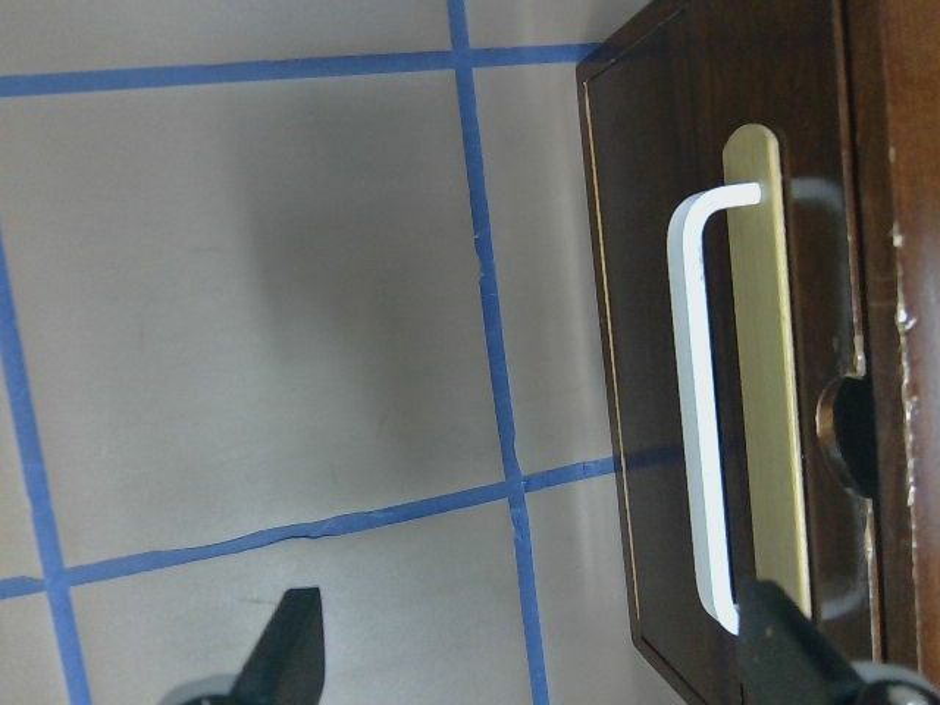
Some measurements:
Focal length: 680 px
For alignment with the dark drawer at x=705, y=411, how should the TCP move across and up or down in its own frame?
Right: 6.9 cm, up: 2.8 cm
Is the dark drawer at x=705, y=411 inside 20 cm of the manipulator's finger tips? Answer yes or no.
Yes
